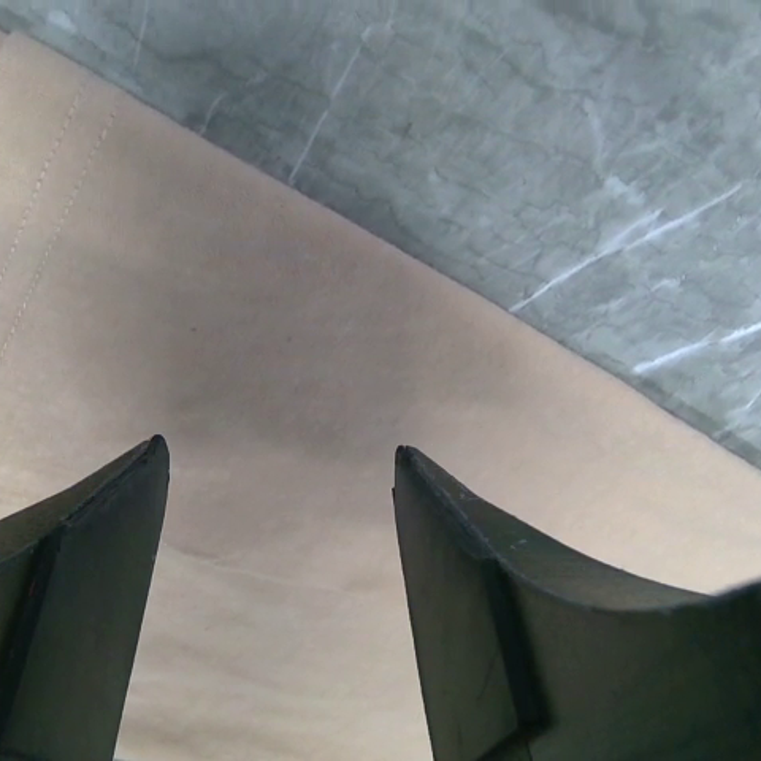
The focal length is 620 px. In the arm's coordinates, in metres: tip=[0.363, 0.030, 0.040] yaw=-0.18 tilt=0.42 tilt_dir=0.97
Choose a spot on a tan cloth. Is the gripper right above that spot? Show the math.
Tan cloth: pixel (110, 286)
Going straight down, the gripper lands at: (265, 397)
Offset right in the image ≈ -0.038 m
Offset up in the image ≈ 0.035 m
Image right, in the arm's axes = (cos(yaw), sin(yaw)) = (cos(-0.18), sin(-0.18)) = (0.984, -0.179)
Image up, in the arm's axes = (-sin(yaw), cos(yaw)) = (0.179, 0.984)
Move = offset right * image right + offset up * image up = -0.038 * (0.984, -0.179) + 0.035 * (0.179, 0.984) = (-0.031, 0.041) m
Target = tip + move = (0.363, 0.030) + (-0.031, 0.041) = (0.332, 0.071) m
Length of the move = sqrt((-0.031)^2 + 0.041^2) = 0.051 m
Lined up (within 0.02 m)? 0.051 >= 0.02, so no
